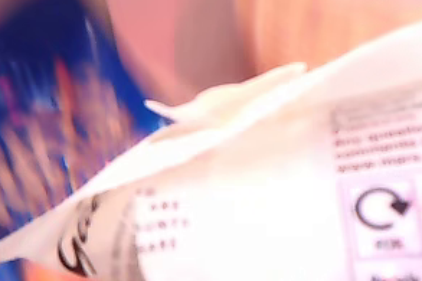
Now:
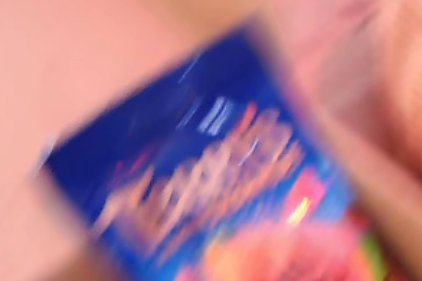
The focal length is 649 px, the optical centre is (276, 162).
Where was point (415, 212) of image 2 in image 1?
hidden
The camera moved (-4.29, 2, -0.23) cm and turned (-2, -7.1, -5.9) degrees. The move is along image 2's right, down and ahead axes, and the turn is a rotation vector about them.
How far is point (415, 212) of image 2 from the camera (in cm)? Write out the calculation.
Match in image 1: hidden, so can't triangulate
Depth ≈ 25.7 cm
